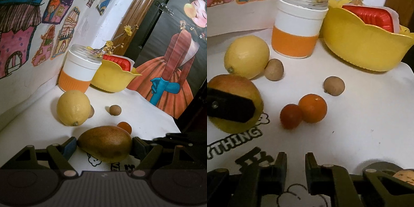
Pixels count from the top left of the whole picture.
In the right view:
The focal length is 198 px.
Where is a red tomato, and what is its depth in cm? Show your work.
Pixel: (291, 116)
Edge pixels: (285, 105), (295, 127)
Span in pixels = sqrt((295 - 285)^2 + (127 - 105)^2) = 24 px
True span: about 2.5 cm
Distance = focal length * true span / span in pixels = 198 * 2.5 / 24 = 20.6 cm
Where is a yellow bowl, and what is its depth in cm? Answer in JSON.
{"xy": [362, 47], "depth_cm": 30.2}
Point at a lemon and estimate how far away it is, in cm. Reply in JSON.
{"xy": [247, 58], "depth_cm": 22.0}
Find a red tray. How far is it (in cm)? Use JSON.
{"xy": [370, 17], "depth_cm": 30.2}
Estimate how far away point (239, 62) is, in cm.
22.0
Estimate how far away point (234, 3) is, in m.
0.247
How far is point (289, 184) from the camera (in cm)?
15.9
